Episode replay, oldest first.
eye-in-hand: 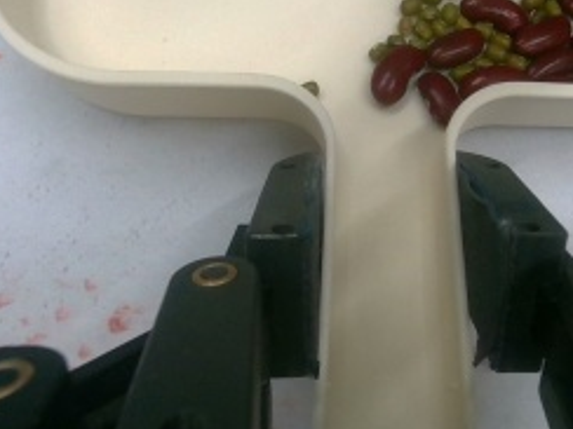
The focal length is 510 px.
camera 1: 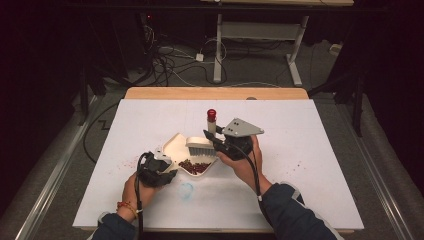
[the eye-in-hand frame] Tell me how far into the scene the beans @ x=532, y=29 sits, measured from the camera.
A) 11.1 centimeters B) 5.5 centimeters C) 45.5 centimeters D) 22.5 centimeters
A)
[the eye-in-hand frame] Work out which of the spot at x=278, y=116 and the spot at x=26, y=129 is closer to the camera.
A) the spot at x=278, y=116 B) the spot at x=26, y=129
A)
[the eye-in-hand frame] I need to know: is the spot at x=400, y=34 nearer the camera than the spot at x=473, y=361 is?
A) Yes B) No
B)
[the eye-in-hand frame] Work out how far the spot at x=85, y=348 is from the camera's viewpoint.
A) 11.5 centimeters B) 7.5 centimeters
A)
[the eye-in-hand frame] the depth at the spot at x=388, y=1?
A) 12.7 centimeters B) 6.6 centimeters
A)
